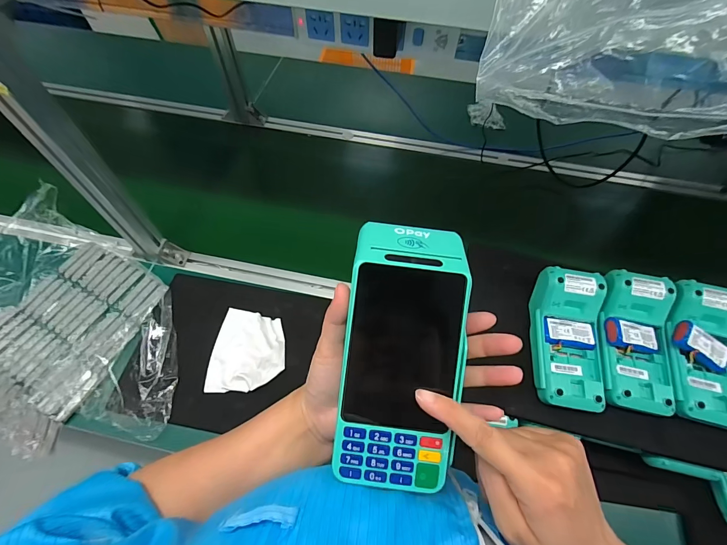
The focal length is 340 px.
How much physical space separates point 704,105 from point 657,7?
113 mm

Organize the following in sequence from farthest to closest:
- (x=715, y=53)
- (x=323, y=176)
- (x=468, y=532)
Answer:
(x=323, y=176)
(x=715, y=53)
(x=468, y=532)

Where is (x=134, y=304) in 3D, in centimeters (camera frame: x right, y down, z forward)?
(-41.7, 5.9, 62.8)

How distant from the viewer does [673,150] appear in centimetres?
82.0

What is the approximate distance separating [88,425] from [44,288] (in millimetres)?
288

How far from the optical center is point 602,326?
17.85 inches

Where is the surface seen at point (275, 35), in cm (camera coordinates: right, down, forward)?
(-22.2, -60.0, 86.8)

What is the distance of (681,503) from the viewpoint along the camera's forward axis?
1.565 ft

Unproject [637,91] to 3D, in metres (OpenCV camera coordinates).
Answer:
(0.197, -0.130, 0.248)

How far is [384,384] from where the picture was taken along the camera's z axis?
1.414 ft

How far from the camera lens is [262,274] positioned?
67.4cm

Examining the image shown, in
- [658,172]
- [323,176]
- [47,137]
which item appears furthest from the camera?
[323,176]

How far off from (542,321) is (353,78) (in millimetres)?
848

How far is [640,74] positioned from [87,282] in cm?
83.6

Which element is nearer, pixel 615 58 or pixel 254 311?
pixel 615 58

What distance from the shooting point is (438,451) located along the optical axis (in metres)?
0.217

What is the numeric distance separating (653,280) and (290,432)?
479 millimetres

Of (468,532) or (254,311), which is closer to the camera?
(468,532)

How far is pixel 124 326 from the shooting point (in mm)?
600

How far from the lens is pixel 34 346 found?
0.583m

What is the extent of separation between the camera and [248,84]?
92.8 centimetres

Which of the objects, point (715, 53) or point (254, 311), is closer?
point (715, 53)

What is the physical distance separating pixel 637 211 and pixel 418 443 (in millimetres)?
1058
